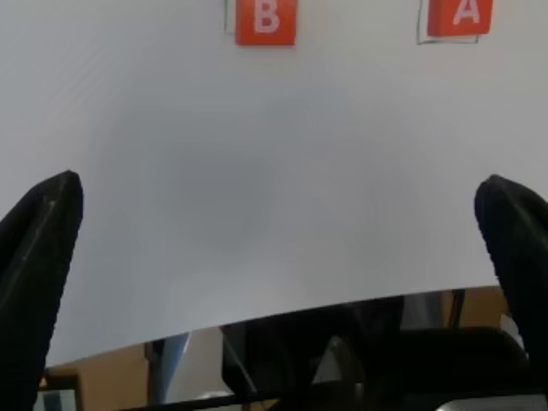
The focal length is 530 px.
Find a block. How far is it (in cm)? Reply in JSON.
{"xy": [267, 2], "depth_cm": 26.6}
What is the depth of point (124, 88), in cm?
28.5
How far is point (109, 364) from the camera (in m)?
0.348
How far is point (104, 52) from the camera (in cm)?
27.8
